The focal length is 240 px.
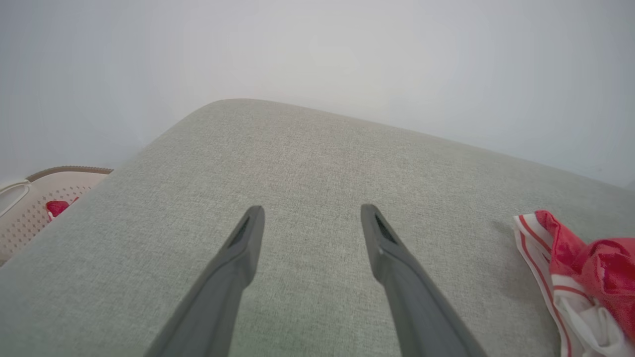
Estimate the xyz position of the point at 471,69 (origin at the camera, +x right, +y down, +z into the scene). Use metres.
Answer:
(0.306, -0.189, 0.437)

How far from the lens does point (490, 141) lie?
51.6 centimetres

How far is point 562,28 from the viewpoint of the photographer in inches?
14.75

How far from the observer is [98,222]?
199 mm

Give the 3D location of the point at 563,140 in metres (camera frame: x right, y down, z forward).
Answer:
(0.570, -0.064, 0.494)

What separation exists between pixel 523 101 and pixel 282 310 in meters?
0.594

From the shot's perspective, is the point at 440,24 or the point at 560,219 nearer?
the point at 560,219

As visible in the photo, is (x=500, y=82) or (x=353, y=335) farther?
(x=500, y=82)

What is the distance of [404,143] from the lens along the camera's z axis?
0.329 metres

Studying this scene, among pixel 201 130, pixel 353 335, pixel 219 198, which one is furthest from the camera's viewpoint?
pixel 201 130

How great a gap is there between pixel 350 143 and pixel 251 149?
0.422 feet

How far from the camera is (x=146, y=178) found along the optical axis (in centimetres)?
24.2

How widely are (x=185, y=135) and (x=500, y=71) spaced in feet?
1.826

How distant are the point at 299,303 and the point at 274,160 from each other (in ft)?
0.512

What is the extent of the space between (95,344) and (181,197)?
12.0 centimetres

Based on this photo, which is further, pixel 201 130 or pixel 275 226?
pixel 201 130

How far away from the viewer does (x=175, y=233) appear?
196 mm

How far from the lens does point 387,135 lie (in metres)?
0.343

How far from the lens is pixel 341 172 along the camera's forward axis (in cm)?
26.7

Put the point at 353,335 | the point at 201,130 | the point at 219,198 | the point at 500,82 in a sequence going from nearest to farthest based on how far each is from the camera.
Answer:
1. the point at 353,335
2. the point at 219,198
3. the point at 201,130
4. the point at 500,82

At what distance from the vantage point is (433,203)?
24.2 centimetres

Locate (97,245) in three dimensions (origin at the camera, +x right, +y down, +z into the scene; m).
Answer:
(-0.169, 0.061, 0.184)

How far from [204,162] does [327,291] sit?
0.187 m
